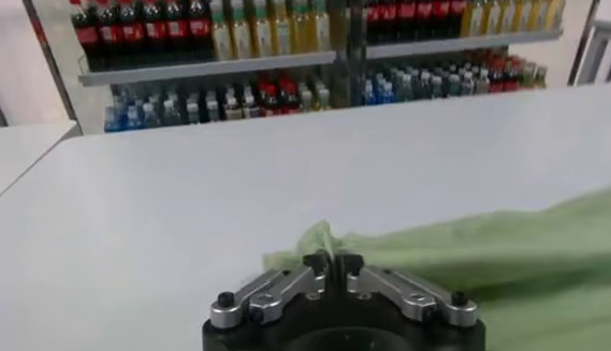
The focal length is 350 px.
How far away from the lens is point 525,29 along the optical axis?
1.394 meters

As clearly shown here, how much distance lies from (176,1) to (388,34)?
2.484 ft

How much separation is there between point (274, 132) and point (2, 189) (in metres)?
0.329

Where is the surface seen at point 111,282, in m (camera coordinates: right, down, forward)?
(-0.154, 0.085, 0.280)

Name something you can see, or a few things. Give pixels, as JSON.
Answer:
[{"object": "green fabric", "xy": [525, 262]}]

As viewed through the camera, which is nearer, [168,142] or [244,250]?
[244,250]

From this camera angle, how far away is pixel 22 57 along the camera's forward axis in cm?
162.6

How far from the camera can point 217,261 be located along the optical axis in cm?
29.6

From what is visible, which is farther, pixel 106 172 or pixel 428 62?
pixel 428 62

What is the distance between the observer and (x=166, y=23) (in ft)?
3.736

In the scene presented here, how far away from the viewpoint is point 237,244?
0.314m

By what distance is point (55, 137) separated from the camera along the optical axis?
525 mm

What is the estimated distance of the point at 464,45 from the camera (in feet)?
4.473

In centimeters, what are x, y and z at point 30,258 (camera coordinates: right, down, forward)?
(-23.9, 7.2, 30.8)

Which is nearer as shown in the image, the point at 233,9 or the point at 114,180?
the point at 114,180

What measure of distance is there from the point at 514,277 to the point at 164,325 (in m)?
0.253

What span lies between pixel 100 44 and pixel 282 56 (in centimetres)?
58.8

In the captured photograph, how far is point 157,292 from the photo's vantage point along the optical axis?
27.0cm
